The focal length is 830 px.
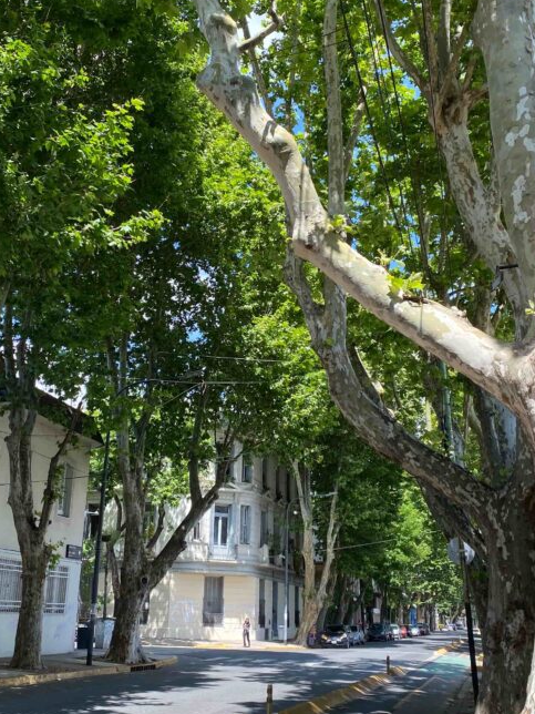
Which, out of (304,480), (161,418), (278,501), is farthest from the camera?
(278,501)

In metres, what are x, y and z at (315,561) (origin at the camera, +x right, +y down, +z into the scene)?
(2.53, 10.95, 45.47)

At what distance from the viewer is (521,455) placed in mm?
9459

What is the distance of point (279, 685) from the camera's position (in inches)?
781

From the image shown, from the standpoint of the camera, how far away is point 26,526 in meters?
20.1

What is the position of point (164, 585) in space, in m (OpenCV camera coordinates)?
(-5.55, 12.24, 45.22)

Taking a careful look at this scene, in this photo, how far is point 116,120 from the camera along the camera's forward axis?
12992 mm

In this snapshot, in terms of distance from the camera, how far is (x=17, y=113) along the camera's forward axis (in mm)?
12037

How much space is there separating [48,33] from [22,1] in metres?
0.86

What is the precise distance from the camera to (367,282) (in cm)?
547

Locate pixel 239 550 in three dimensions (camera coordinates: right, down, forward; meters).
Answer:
(-1.50, 10.28, 44.97)

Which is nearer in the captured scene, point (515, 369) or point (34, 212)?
point (515, 369)

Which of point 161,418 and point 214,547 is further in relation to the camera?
point 214,547

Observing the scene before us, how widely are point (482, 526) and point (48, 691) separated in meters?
10.7

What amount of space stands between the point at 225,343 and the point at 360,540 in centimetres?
2683

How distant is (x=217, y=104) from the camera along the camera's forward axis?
20.8 ft

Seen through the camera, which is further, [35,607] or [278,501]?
[278,501]

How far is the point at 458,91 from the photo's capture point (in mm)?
8987

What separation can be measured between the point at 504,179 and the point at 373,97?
9056 millimetres

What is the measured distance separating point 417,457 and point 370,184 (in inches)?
264

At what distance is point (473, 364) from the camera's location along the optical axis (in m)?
4.80

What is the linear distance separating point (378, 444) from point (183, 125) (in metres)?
9.50

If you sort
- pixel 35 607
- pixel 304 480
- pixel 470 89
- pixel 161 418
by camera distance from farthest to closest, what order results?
pixel 304 480 → pixel 161 418 → pixel 35 607 → pixel 470 89
